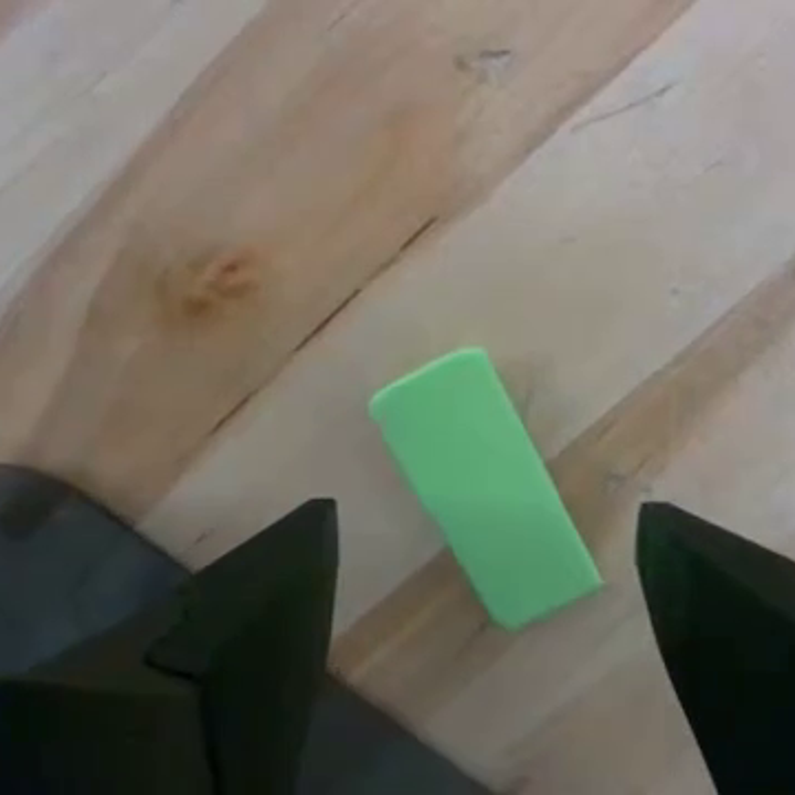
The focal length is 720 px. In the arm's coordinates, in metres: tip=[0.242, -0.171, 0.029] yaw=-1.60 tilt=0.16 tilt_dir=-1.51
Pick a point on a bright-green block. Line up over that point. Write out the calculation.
Bright-green block: at (482, 486)
Going straight down, the gripper lands at: (461, 470)
Gap right in the image ≈ 0.004 m
Gap up in the image ≈ -0.004 m
Image right, in the arm's axes = (cos(yaw), sin(yaw)) = (cos(-1.60), sin(-1.60)) = (-0.029, -1.000)
Image up, in the arm's axes = (-sin(yaw), cos(yaw)) = (1.000, -0.029)
Move = gap right * image right + gap up * image up = 0.004 * (-0.029, -1.000) + (-0.004) * (1.000, -0.029) = (-0.004, -0.004) m
New position = tip + move = (0.242, -0.171) + (-0.004, -0.004) = (0.238, -0.175) m
Length of the move = sqrt((-0.004)^2 + (-0.004)^2) = 0.006 m
Lined up already (within 0.02 m)? 0.006 < 0.02, so yes
